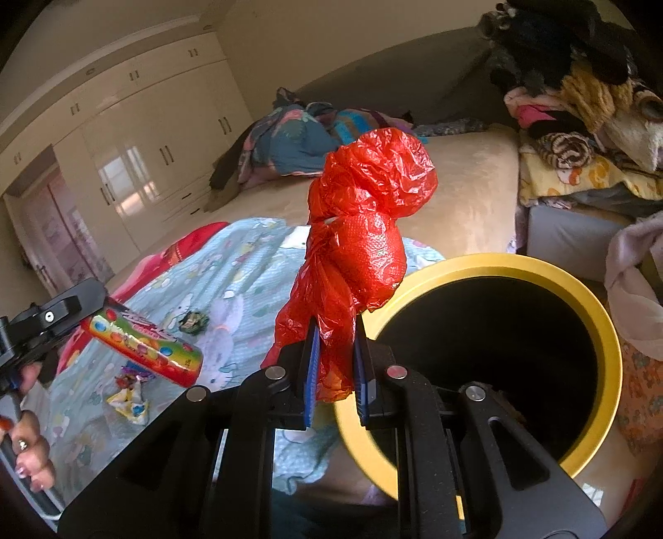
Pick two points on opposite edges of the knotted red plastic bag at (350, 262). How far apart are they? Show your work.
Real size ≈ 4.7 cm
Opposite edges: (305, 246), (401, 281)
Size in pixels = √((401 − 305)² + (281 − 246)²) = 102 px
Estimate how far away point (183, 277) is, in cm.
60.6
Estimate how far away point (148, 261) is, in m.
0.843
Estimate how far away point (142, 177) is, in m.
2.079
